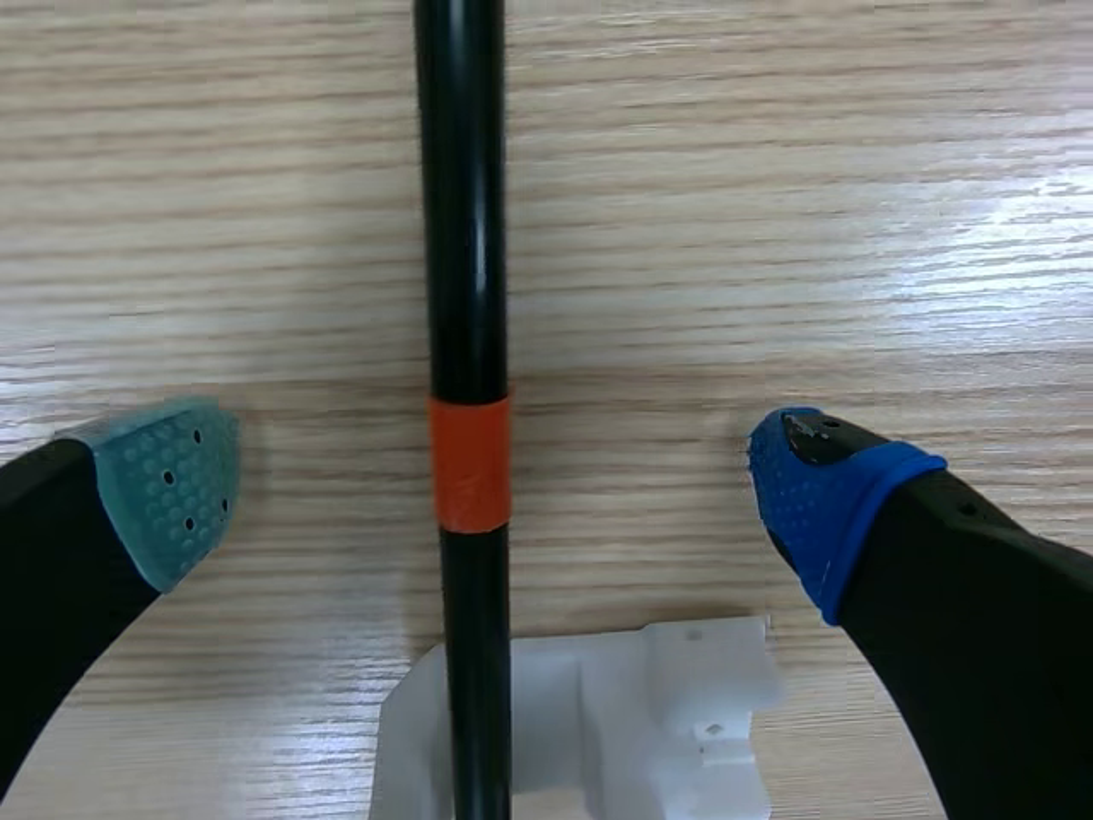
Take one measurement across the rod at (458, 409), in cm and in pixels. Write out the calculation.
Actual size ≈ 1.2 cm
Edges: (429, 410), (508, 409)
Size in pixels = √((508 − 429)² + (410 − 409)²) = 79 px
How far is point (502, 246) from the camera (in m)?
0.098
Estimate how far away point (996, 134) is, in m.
0.115
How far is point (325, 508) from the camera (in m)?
0.143
